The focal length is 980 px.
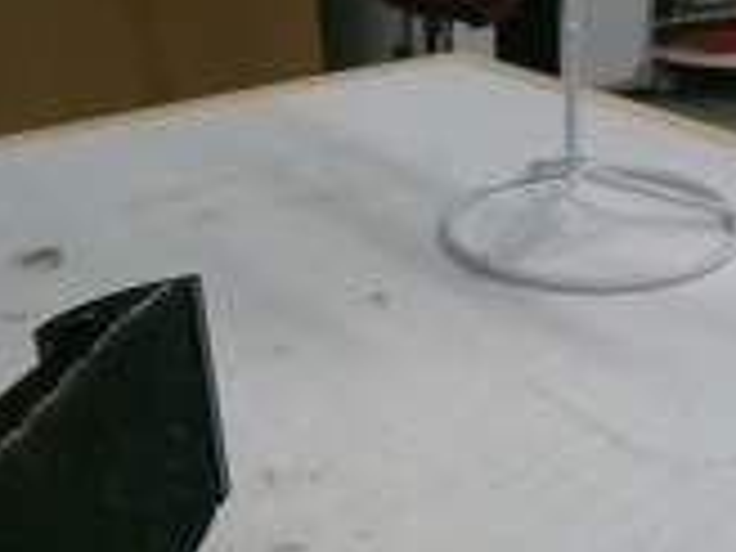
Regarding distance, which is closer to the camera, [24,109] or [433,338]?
[433,338]

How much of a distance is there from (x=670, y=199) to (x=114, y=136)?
34.5cm

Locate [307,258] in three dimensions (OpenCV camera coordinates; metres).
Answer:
(-0.024, -0.008, 0.438)

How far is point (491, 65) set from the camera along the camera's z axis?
0.72 m

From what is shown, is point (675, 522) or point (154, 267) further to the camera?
point (154, 267)

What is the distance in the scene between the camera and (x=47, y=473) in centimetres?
7.2

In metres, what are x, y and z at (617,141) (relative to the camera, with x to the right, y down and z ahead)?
(0.144, -0.078, 0.549)

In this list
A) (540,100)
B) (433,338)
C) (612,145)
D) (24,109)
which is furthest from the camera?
(24,109)

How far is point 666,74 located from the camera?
302.1cm

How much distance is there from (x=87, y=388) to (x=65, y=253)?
40.4 centimetres

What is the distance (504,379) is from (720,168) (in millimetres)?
236

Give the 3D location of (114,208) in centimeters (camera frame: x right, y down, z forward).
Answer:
(-11.9, -3.3, 51.2)

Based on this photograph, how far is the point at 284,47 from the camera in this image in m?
2.02

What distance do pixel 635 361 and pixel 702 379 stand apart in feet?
0.08

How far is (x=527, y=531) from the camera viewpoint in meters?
0.26

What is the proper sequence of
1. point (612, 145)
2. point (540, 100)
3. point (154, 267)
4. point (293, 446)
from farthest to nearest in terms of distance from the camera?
point (540, 100)
point (612, 145)
point (154, 267)
point (293, 446)

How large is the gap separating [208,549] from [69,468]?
0.678 ft

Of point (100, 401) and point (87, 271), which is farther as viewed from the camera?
point (87, 271)

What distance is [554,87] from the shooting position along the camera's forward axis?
655 millimetres

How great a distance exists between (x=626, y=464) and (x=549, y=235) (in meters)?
0.17

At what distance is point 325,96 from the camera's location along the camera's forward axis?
0.67 m

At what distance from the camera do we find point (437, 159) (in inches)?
21.22

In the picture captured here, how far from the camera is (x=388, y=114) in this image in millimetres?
628
